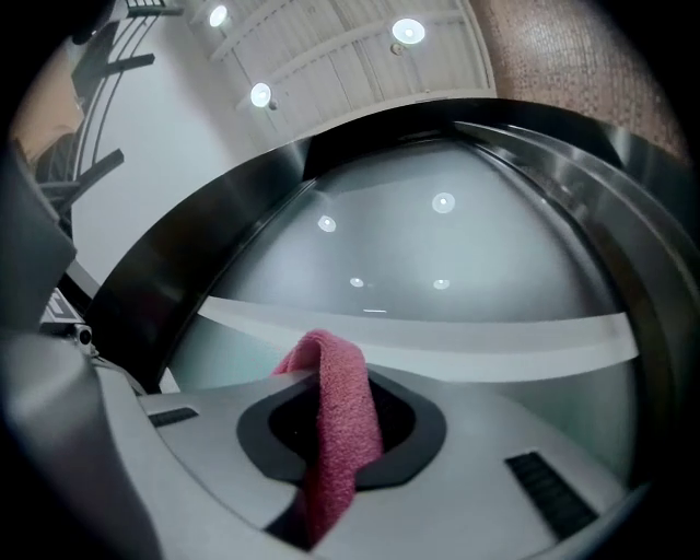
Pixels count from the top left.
Camera-wise, pixel (296, 175) or pixel (406, 291), which is closer?
pixel (406, 291)

At what distance from the camera does the cloth @ (334, 432) appear?
around 5.6 cm

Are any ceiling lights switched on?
Yes, they are lit.

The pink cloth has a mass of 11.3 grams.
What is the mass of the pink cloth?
The pink cloth has a mass of 11.3 grams.

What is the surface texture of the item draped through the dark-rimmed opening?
It has a fuzzy, nubby texture like terry or microfibre.

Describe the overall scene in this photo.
A fisheye view looks across a grey gripper part with a pink cloth hanging through a dark-rimmed opening. Behind it is a large, shiny, curved-looking surface with a dark frame that reflects lights. Above are a pale ceiling with round lights, a white wall and a brownish brick-like wall.

